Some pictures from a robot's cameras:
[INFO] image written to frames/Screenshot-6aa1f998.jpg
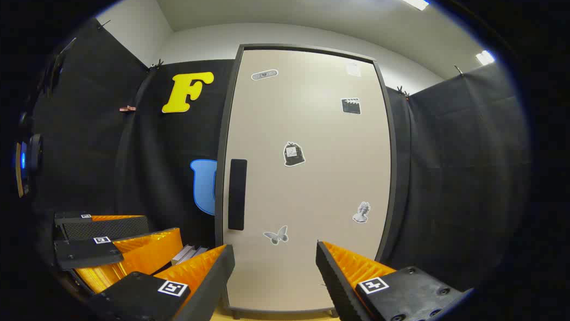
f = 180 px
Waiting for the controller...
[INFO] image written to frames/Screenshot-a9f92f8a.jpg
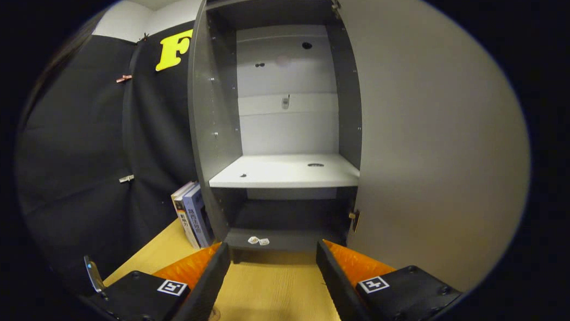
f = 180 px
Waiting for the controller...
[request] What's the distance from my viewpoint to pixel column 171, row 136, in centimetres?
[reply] The camera sees pixel column 171, row 136 at a depth of 80.4 cm.
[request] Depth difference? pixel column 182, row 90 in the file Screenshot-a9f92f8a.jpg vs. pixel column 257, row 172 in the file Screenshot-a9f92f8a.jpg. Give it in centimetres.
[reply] From the viewpoint, pixel column 182, row 90 in the file Screenshot-a9f92f8a.jpg is farther than pixel column 257, row 172 in the file Screenshot-a9f92f8a.jpg by approximately 34.3 cm.
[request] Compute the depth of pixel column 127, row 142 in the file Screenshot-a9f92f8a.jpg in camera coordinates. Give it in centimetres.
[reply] By my estimate, pixel column 127, row 142 in the file Screenshot-a9f92f8a.jpg is 75.9 cm from the camera.
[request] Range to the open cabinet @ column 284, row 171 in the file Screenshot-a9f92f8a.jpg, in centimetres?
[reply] The open cabinet @ column 284, row 171 in the file Screenshot-a9f92f8a.jpg sits 41.3 cm from the camera.
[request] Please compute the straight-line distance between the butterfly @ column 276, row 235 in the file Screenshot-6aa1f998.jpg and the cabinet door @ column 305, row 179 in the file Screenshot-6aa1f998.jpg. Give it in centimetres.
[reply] Straight-line distance, the butterfly @ column 276, row 235 in the file Screenshot-6aa1f998.jpg to the cabinet door @ column 305, row 179 in the file Screenshot-6aa1f998.jpg: 13.9 cm.
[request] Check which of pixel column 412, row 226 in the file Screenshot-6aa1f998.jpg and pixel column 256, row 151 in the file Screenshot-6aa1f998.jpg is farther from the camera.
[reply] Of pixel column 412, row 226 in the file Screenshot-6aa1f998.jpg and pixel column 256, row 151 in the file Screenshot-6aa1f998.jpg, the camera is farther from pixel column 412, row 226 in the file Screenshot-6aa1f998.jpg.
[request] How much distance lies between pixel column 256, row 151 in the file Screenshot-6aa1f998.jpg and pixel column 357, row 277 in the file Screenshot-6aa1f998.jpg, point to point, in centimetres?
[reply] Pixel column 256, row 151 in the file Screenshot-6aa1f998.jpg and pixel column 357, row 277 in the file Screenshot-6aa1f998.jpg are 29.3 cm apart.
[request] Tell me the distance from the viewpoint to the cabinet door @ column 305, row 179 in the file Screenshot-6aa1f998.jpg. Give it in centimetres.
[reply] The camera is separated from the cabinet door @ column 305, row 179 in the file Screenshot-6aa1f998.jpg by 32.5 cm.
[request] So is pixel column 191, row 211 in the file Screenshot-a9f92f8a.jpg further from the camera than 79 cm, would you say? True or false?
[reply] False
